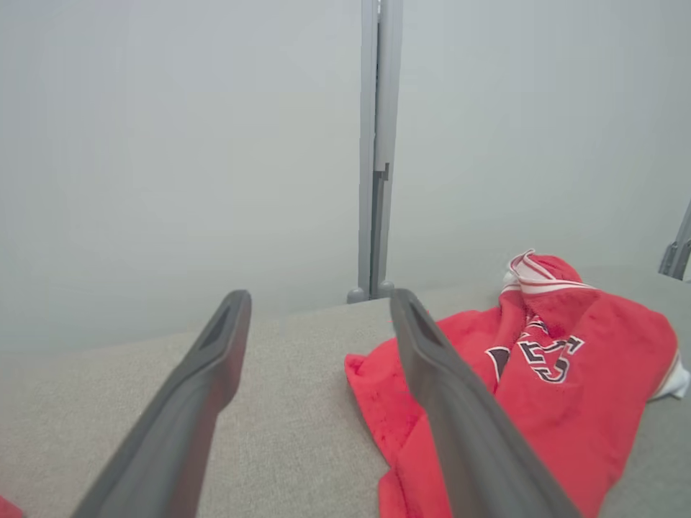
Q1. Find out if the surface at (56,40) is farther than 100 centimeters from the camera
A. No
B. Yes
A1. A. No

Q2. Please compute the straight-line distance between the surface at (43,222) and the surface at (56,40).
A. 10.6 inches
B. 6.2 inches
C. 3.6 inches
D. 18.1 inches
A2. A. 10.6 inches

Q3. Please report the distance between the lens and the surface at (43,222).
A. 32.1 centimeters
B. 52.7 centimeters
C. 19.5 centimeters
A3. B. 52.7 centimeters

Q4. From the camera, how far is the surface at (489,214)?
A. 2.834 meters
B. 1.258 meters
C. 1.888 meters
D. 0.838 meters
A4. D. 0.838 meters

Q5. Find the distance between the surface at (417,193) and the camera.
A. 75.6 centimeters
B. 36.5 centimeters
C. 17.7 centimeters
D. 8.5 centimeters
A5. A. 75.6 centimeters

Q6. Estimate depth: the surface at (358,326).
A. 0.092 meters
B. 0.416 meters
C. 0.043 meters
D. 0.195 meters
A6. B. 0.416 meters

